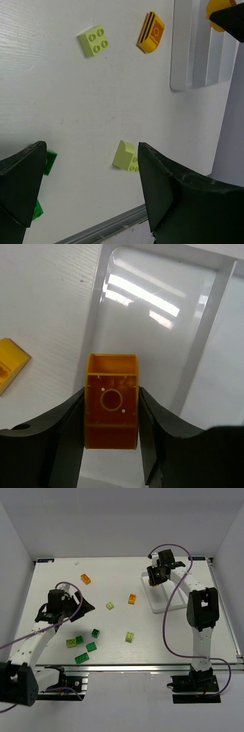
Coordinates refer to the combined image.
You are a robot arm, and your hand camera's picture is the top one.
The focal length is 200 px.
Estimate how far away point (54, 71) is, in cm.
26.2
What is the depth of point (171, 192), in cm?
7.9
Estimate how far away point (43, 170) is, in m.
0.14
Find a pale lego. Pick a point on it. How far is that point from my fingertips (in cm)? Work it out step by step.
Where the fingertips would meet: pixel (91, 146), depth ≈ 14.9 cm
Pale lego: pixel (93, 41), depth ≈ 26.9 cm
Ahead = object depth − fingertip depth = 26.9 − 14.9 = 12.0 cm
Right of the fingertips ≈ -0.1 cm
Down from the fingertips ≈ -12.9 cm
Total distance = √(ahead² + right² + down²) = √(12.0² + (-0.1)² + (-12.9)²) = 17.6 cm
